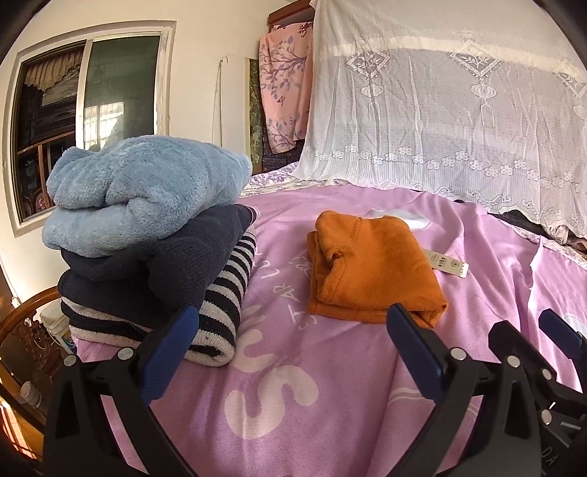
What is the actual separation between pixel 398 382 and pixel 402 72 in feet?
3.039

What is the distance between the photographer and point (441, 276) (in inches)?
10.94

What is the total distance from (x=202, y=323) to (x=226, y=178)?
0.146m

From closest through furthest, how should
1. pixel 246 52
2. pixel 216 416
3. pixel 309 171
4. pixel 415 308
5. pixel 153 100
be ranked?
pixel 216 416 < pixel 415 308 < pixel 309 171 < pixel 153 100 < pixel 246 52

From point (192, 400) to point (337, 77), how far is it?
1058mm

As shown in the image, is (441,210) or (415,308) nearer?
(415,308)

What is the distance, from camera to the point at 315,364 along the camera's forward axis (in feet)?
0.529

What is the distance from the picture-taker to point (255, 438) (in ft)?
0.323

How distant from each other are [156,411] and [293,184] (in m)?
0.722

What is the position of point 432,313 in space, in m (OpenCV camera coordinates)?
(0.144, 0.077, 0.196)

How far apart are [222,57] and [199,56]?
0.529 ft

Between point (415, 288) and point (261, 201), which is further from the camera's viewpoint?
point (261, 201)

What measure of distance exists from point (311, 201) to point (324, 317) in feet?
1.251

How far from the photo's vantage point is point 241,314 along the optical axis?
210 millimetres

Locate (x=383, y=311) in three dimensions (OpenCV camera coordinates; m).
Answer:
(0.085, 0.068, 0.197)

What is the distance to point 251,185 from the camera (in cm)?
74.0

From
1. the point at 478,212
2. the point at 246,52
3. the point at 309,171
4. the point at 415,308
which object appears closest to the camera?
the point at 415,308

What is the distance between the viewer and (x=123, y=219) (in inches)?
4.70

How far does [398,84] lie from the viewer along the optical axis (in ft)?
2.113

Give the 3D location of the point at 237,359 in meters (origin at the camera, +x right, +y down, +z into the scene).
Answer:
(-0.043, 0.092, 0.154)

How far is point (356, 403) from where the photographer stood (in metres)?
0.128

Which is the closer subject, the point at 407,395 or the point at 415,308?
the point at 407,395

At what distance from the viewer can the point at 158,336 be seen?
0.073 m
